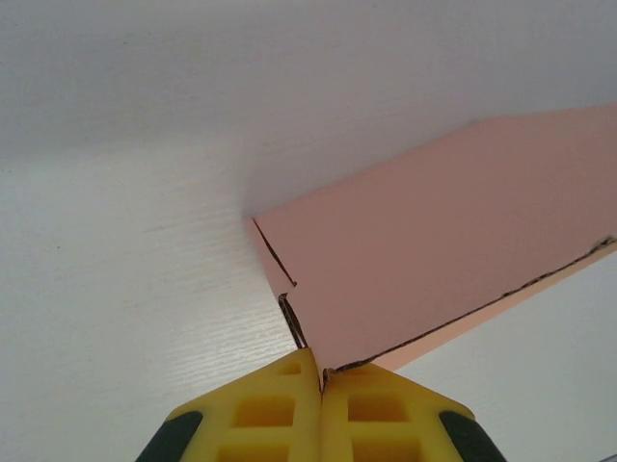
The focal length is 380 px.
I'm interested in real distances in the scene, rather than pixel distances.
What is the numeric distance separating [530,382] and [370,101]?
0.744ft

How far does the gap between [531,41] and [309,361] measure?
0.240 m

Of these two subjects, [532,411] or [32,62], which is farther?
[532,411]

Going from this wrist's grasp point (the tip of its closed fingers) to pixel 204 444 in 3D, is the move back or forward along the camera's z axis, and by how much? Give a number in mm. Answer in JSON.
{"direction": "back", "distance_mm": 37}

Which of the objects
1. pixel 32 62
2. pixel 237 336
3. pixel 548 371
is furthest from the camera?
pixel 548 371

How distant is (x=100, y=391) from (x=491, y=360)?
0.240m

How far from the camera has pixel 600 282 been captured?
26.7 cm

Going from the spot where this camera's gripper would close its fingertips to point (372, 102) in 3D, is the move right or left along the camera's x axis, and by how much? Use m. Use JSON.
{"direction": "right", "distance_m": 0.034}

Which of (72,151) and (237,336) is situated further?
(237,336)

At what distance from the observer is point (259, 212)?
199mm

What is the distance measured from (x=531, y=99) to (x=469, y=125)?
1.95 inches

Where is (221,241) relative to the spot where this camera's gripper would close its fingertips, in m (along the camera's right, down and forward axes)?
(-0.046, -0.029, 0.104)

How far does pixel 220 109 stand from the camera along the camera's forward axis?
18.6cm

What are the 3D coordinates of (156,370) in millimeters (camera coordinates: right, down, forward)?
(-79, 74, 200)

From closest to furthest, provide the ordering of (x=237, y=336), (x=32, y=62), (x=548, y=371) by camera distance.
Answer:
(x=32, y=62) → (x=237, y=336) → (x=548, y=371)

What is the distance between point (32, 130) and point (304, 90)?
127 mm

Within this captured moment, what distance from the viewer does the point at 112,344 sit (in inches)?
7.55

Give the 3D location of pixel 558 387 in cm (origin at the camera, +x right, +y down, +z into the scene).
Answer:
(18.6, 11.5, 27.4)

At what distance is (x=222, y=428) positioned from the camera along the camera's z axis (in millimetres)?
60

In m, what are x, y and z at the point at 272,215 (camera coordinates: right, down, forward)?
(-0.017, -0.008, 0.193)

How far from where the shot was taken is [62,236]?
178mm

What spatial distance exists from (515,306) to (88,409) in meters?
0.264

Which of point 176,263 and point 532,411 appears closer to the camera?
point 176,263

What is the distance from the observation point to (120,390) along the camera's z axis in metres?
0.197

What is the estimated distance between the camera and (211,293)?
7.88 inches

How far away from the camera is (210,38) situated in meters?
0.179

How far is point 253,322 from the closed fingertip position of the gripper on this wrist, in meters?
0.121
